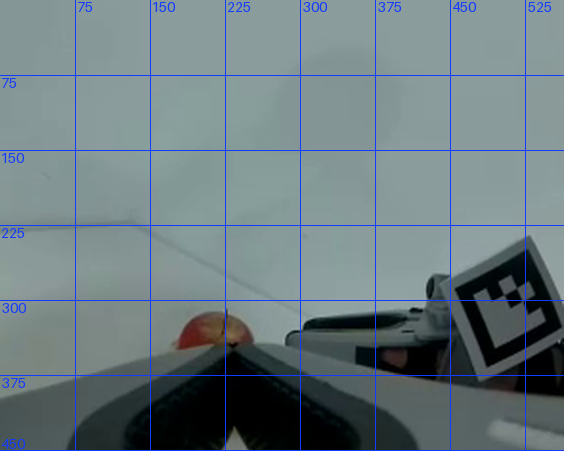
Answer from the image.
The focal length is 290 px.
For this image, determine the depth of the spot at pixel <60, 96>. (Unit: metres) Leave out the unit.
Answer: 0.353
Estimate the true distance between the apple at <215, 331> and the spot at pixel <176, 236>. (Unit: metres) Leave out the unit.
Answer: 0.442
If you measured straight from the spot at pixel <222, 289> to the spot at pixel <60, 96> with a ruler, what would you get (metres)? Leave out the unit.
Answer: 0.459
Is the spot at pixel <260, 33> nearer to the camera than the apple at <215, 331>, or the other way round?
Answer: apple at <215, 331>
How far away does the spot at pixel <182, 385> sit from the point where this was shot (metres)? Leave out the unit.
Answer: 0.077
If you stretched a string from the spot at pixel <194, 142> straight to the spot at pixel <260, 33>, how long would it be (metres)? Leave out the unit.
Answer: 0.309
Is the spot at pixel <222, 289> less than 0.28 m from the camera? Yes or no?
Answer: no
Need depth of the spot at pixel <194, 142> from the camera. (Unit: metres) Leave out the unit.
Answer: 0.643
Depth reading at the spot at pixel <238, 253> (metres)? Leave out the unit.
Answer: 0.637
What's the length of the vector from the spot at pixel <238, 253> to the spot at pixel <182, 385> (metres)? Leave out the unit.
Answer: 0.565
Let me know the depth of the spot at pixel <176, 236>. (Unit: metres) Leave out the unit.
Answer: 0.663
